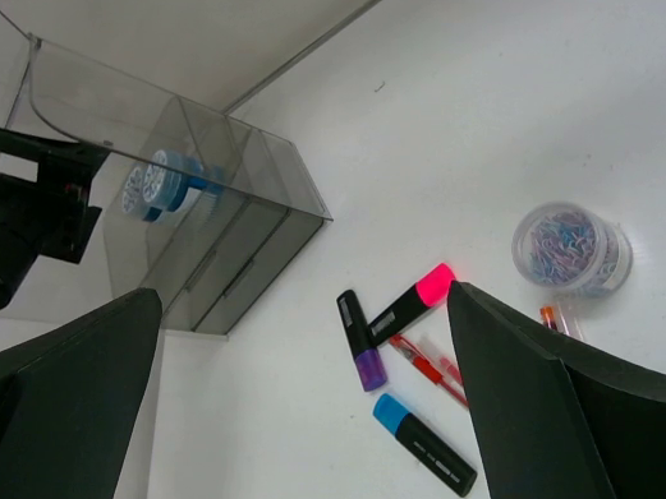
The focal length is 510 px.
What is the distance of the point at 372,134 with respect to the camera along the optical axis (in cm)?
57.0

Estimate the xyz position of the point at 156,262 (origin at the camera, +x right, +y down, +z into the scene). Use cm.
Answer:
(-19.4, 1.4, 55.0)

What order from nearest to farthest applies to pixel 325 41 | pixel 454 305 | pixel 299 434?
pixel 454 305, pixel 299 434, pixel 325 41

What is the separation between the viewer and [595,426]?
7.2 cm

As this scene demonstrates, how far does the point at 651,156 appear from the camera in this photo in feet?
1.14

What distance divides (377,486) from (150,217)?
15.06 inches

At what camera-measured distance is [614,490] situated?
0.07m

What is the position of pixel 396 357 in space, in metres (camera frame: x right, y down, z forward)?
(0.059, 0.101, 0.476)

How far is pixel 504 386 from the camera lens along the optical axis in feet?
0.35

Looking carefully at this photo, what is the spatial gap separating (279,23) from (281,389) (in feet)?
1.60

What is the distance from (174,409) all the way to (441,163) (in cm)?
56.4

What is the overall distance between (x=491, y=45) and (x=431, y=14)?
10.4cm

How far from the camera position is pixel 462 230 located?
450 millimetres

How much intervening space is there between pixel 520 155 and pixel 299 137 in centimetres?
33.9

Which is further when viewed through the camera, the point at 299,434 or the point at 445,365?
the point at 299,434

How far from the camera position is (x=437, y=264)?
463mm

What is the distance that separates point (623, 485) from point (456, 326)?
0.256 feet

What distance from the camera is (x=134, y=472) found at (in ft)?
2.67

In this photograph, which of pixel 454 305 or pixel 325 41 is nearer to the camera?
pixel 454 305

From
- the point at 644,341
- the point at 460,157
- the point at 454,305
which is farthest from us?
the point at 460,157

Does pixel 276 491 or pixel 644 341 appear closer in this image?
pixel 644 341

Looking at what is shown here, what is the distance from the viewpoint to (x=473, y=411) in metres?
0.13

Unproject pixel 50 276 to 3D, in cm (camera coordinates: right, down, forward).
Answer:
(-45.2, 4.3, 79.4)
